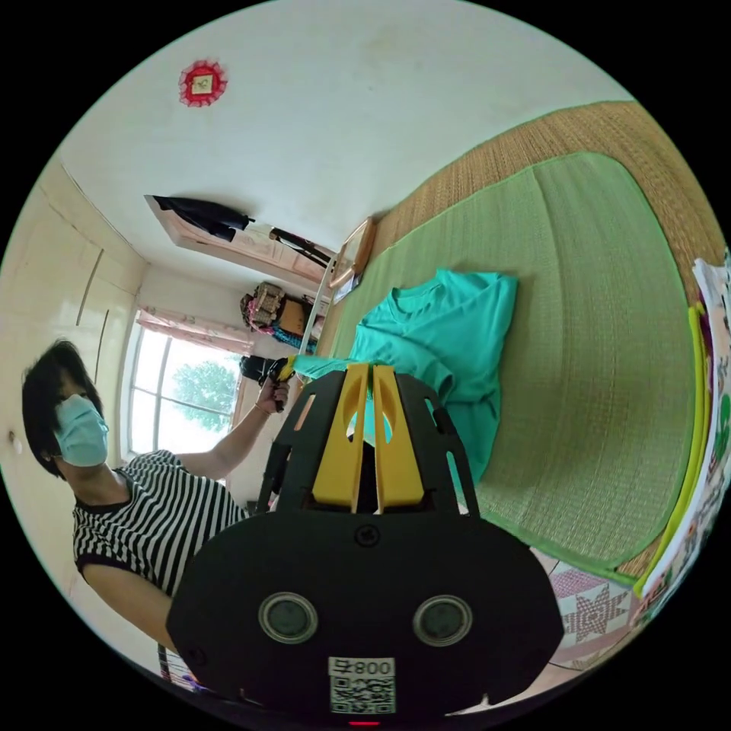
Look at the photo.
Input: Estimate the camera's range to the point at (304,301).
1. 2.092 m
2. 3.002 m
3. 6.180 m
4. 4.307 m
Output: 2
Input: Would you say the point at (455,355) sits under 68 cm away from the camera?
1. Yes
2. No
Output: 1
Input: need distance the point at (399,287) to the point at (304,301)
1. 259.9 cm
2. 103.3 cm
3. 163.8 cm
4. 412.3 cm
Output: 1
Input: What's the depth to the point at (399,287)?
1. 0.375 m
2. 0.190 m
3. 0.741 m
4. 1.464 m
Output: 3
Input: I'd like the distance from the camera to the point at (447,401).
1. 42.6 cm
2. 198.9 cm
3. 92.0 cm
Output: 1
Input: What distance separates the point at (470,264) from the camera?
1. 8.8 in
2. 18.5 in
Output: 2
